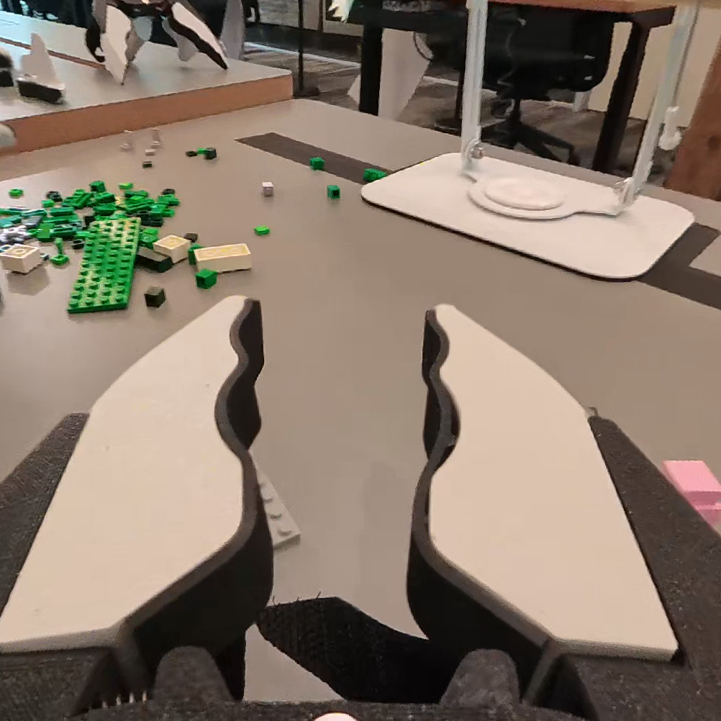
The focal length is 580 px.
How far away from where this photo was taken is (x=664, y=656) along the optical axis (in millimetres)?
62

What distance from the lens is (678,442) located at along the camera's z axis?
253mm

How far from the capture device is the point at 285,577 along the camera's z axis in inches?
7.50

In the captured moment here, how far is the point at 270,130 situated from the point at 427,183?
8.95 inches

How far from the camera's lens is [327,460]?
0.233 m

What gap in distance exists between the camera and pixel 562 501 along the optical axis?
7.9 centimetres

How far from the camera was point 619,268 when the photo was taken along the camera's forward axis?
14.82 inches

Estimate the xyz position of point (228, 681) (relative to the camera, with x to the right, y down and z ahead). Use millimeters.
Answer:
(-37, 90, 162)

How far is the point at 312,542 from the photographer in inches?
7.95

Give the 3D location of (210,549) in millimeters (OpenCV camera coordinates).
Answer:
(-18, 23, 70)

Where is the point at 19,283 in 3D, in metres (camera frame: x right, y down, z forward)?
(-0.203, -0.045, 0.336)

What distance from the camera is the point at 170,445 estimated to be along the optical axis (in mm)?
85

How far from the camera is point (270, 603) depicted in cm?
18.2
